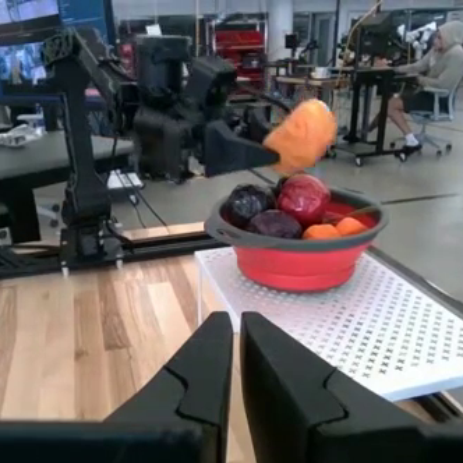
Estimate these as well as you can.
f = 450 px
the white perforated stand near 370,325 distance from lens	45 cm
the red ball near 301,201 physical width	6 cm
